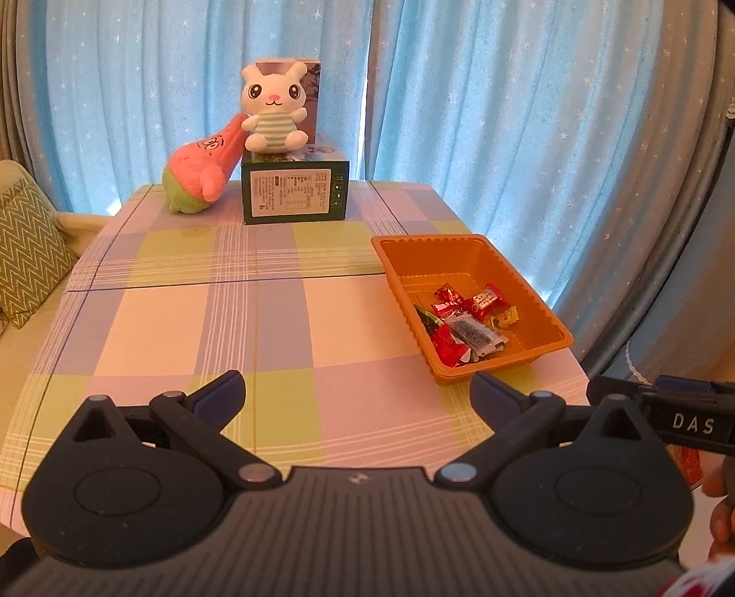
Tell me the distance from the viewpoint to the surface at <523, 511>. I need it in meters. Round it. 0.05 m
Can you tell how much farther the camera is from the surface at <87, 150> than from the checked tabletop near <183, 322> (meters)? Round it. 0.44 m
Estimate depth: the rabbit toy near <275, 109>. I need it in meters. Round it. 0.54 m
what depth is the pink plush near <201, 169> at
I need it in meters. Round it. 0.59 m
